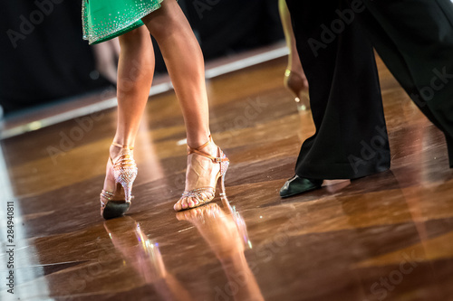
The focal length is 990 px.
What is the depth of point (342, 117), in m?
2.464
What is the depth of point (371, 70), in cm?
245.5
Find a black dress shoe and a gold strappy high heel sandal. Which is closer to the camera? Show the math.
Black dress shoe: pixel (299, 186), depth ≈ 249.6 cm
Gold strappy high heel sandal: pixel (121, 184), depth ≈ 278.8 cm
Comparison: 249.6 < 278.8
Closer to the camera: black dress shoe
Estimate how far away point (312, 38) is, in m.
2.461
